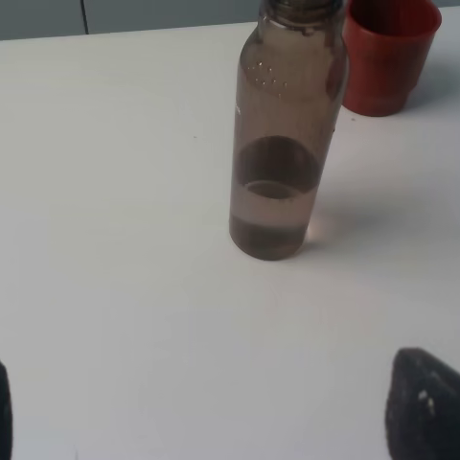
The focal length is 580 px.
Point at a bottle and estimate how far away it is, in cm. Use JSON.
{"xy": [293, 61], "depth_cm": 30.9}
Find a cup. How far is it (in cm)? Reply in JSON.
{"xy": [400, 45], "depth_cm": 48.0}
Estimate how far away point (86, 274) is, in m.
0.432
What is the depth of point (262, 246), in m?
0.426
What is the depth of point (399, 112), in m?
0.548
